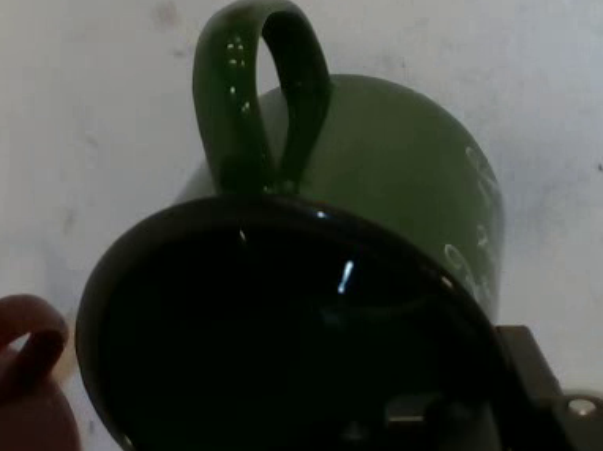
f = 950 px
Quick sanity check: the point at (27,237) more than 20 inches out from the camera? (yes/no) No
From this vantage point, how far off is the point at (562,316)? Approx. 11.1 inches
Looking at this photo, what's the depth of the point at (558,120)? Approx. 11.1 inches
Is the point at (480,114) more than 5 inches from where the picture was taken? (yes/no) Yes
